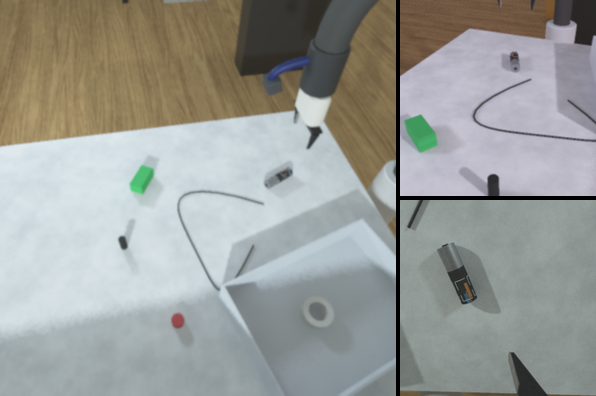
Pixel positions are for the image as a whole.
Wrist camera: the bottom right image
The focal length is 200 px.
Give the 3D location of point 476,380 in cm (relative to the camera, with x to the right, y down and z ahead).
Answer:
(-3.3, 12.2, 29.2)

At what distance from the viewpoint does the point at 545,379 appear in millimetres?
300

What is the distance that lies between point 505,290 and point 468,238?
3.06 inches

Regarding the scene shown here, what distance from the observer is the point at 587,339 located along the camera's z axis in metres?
0.28

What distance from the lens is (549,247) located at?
0.763 feet

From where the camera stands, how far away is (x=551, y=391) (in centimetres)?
30.9

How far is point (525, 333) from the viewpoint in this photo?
0.27 metres

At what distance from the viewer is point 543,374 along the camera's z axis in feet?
0.97

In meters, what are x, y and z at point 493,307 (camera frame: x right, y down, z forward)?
(-0.006, 0.012, 0.253)

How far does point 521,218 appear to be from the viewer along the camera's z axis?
0.717 ft

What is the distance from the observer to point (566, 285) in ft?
0.82

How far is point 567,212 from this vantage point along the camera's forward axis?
8.71 inches

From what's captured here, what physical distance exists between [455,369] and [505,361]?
0.07m

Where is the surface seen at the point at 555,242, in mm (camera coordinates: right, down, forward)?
(66, -64, 231)
